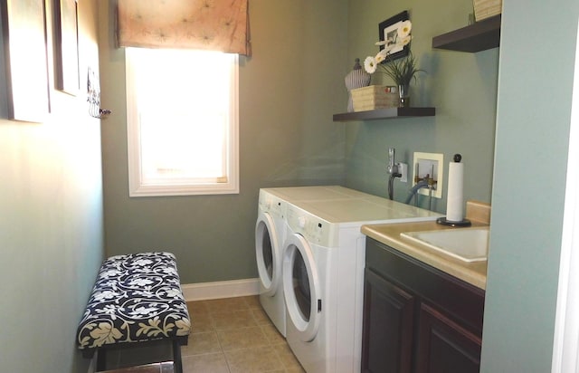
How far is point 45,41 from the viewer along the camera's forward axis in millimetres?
1395

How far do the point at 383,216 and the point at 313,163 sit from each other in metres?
1.47

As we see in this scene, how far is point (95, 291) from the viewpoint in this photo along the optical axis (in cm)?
219

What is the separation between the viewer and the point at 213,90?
3.34m

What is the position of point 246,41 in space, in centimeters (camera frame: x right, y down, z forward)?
(-31, -106, 323)

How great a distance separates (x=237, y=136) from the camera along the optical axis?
3.37 meters

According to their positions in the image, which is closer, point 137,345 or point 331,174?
point 137,345

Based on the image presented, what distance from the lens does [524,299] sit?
104 centimetres

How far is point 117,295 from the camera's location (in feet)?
7.00

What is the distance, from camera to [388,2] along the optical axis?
9.52 ft

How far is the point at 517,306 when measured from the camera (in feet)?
3.50

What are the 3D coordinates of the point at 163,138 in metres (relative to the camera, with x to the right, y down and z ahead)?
(-0.94, -0.35, 3.29)

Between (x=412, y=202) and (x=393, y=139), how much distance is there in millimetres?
454

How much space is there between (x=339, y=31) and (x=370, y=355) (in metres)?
2.50

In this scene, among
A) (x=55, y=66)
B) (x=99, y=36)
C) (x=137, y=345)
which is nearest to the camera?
(x=55, y=66)

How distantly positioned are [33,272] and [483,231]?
1.71m

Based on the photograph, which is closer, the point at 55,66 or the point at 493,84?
the point at 55,66

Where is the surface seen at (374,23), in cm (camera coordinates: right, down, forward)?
(59, -115, 311)

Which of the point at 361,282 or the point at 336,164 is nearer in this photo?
the point at 361,282

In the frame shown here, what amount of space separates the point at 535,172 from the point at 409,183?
5.57 ft

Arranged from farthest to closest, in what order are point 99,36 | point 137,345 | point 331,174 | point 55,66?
point 331,174, point 99,36, point 137,345, point 55,66

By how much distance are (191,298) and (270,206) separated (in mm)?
1078

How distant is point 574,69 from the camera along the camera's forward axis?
900 mm
